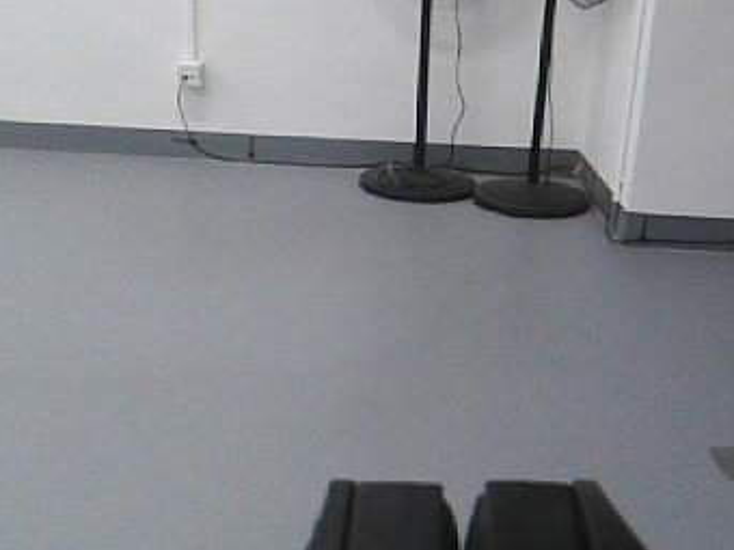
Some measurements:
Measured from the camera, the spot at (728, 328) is 2.6 metres away.
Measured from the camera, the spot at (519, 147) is 3.8 metres away.
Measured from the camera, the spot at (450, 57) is 3.7 metres away.
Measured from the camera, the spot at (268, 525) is 1.8 metres away.
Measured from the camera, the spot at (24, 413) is 2.1 metres away.
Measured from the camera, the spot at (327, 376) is 2.3 metres away.
